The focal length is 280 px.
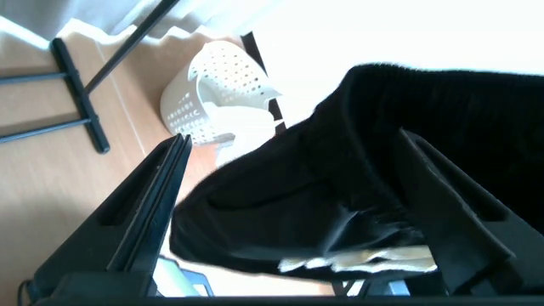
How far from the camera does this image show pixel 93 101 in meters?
1.00

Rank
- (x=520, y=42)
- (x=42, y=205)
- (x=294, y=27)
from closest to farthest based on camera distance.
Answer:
(x=42, y=205), (x=520, y=42), (x=294, y=27)

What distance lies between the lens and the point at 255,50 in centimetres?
166.1

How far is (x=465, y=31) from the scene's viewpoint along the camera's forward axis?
1.18 m

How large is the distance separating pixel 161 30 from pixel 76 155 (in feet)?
1.98

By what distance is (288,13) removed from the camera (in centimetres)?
147.8

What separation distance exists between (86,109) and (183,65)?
528mm

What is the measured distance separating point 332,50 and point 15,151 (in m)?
1.37

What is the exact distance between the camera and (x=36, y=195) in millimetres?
821

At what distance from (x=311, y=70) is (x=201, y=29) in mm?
641

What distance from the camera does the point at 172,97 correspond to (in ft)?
3.66

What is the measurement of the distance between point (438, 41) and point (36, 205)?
1654 mm

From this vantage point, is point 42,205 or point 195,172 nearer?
point 42,205

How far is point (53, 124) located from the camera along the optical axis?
0.88m

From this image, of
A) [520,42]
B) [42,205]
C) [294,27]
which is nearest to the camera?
[42,205]

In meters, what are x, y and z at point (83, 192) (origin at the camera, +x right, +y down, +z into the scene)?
(-0.635, 0.130, 0.917)

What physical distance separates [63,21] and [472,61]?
157.0 cm

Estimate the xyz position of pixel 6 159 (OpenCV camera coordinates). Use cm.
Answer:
(-77.4, 1.6, 78.9)

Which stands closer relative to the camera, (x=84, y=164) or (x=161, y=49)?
(x=84, y=164)

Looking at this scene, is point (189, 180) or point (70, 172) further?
point (189, 180)

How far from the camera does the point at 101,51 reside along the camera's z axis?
103.9 centimetres

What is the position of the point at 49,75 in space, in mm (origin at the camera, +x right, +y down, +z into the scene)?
(-729, -258, 888)

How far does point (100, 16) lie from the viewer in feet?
3.04
